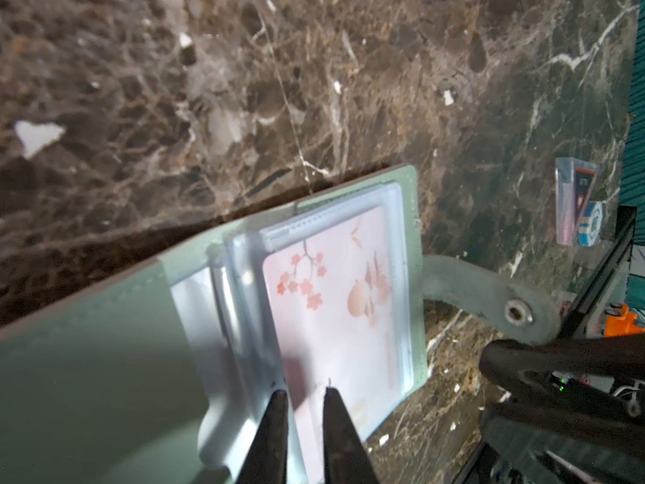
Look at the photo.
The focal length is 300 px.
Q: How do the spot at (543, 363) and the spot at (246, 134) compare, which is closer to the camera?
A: spot at (246, 134)
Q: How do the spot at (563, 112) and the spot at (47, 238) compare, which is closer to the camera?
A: spot at (47, 238)
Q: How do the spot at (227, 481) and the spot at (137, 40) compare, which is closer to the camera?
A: spot at (137, 40)
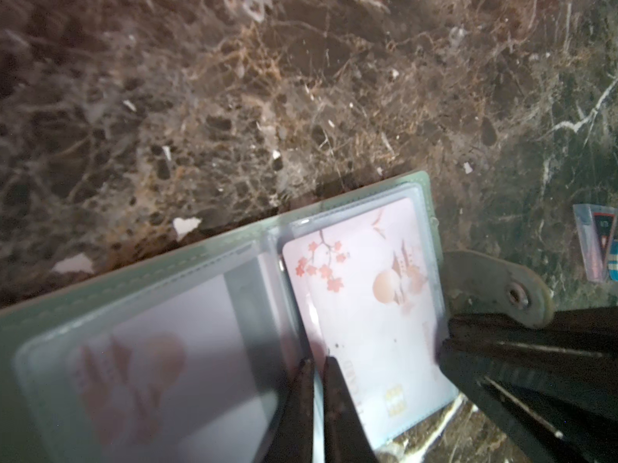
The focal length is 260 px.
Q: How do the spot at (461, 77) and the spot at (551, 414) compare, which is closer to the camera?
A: spot at (551, 414)
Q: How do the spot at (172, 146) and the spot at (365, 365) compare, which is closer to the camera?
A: spot at (172, 146)
